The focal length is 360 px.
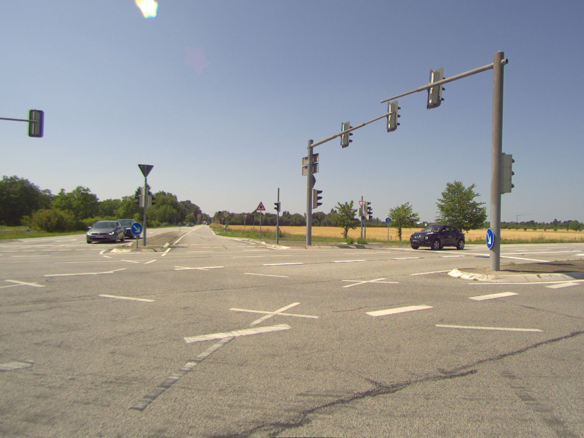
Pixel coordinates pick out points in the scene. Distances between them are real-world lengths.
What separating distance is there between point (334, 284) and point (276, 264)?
3.62 metres

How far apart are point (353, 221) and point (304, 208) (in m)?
29.3

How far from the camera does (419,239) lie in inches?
873

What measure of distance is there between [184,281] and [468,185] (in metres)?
44.7

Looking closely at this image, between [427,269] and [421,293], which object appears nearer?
[421,293]

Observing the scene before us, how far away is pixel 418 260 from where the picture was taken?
43.1 ft

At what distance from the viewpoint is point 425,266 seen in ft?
37.8

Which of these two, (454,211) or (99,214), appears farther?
(99,214)

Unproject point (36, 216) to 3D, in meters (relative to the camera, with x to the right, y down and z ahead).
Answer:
(-35.46, -0.33, 51.59)

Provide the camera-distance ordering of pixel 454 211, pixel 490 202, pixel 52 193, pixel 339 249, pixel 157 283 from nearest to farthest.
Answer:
pixel 157 283 < pixel 490 202 < pixel 339 249 < pixel 454 211 < pixel 52 193

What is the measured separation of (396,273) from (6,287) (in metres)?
8.97

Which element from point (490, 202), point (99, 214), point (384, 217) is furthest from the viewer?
point (99, 214)

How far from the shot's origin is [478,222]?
4452 centimetres

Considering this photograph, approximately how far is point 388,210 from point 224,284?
41.5m

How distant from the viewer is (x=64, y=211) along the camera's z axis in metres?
59.4

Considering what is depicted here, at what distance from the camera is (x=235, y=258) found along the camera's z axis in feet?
42.4

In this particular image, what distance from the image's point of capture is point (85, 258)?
12.8m

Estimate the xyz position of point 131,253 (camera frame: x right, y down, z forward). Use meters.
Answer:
(-6.50, 1.34, 14.94)

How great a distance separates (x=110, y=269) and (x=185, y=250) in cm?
663

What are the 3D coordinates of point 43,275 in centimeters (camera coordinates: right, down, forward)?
(-569, 125, 850)

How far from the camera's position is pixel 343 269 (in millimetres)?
10607

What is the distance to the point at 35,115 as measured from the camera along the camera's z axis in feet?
63.4
